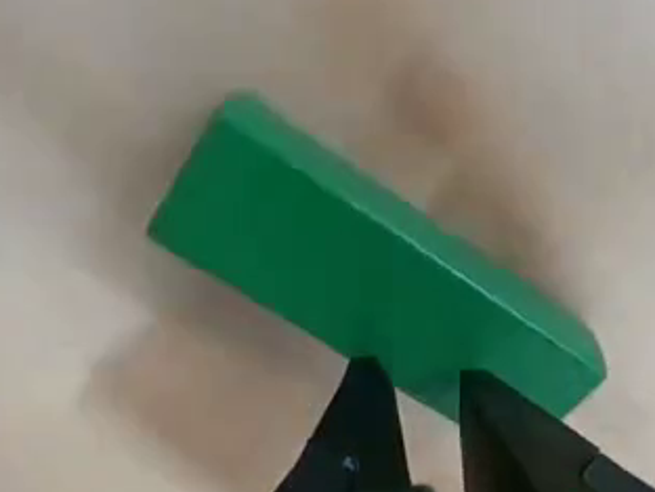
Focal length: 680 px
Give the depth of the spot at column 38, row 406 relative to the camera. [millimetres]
Roughly 135 mm from the viewpoint.

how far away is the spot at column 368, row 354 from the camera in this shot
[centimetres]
It's roughly 10.9 cm from the lens.

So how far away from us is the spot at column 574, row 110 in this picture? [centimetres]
About 10.7 cm from the camera.

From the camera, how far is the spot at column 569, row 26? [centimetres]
Around 10.2 cm.

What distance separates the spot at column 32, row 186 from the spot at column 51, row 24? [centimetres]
Looks like 2.6 cm.

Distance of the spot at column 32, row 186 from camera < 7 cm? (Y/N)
N

